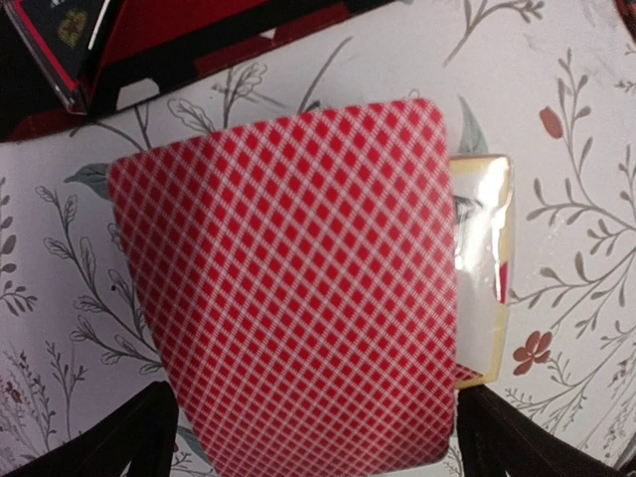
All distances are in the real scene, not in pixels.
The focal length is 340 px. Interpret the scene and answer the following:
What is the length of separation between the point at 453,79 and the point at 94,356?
6.23 inches

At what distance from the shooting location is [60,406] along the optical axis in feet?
0.388

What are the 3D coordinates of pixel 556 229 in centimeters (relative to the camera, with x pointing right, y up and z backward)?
(8.0, 0.2, -9.3)

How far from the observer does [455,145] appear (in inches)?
3.49

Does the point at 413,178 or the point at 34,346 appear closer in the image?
the point at 413,178

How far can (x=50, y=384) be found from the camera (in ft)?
0.376

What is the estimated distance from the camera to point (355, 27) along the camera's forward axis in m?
0.081

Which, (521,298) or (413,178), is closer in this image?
(413,178)

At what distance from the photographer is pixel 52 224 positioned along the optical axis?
0.096 m

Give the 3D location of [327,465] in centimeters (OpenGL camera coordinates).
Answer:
(0.3, -6.0, -7.3)

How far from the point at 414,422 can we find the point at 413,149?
61 millimetres

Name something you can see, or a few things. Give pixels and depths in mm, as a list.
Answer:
- small card box [484, 258]: 75 mm
- pink diamond-backed playing card [288, 278]: 60 mm

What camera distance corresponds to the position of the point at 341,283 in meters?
0.060

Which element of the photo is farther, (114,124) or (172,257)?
(114,124)

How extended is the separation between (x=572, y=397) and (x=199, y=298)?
0.160m

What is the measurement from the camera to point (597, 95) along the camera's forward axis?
82 millimetres

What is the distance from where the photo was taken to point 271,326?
0.206 ft
